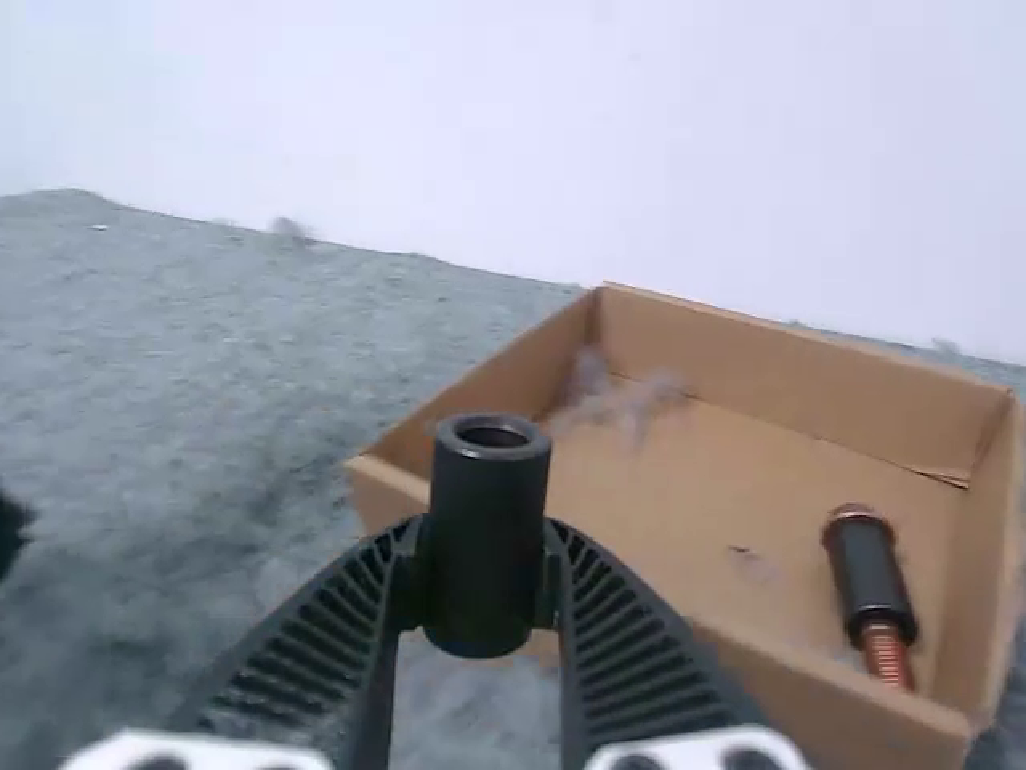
- required jaw opening for the sleeve at [489, 483]: 1.8 cm
- the sleeve at [489, 483] camera depth: 10.8 cm
- the sleeve at [489, 483] overall length: 3.9 cm
